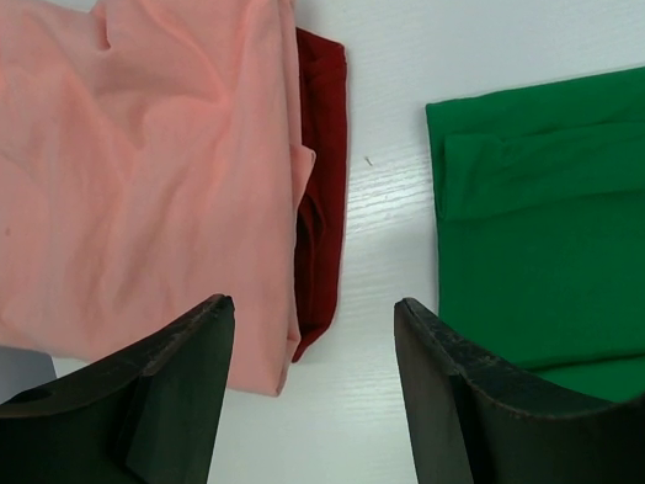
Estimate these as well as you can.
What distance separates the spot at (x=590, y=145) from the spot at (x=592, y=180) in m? 0.019
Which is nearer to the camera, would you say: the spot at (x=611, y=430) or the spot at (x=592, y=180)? spot at (x=611, y=430)
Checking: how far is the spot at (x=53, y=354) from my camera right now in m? 0.325
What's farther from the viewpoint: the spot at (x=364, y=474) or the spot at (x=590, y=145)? spot at (x=364, y=474)
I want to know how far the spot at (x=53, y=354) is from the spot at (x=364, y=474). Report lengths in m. 0.226
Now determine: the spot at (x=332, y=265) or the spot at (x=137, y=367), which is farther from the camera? spot at (x=332, y=265)
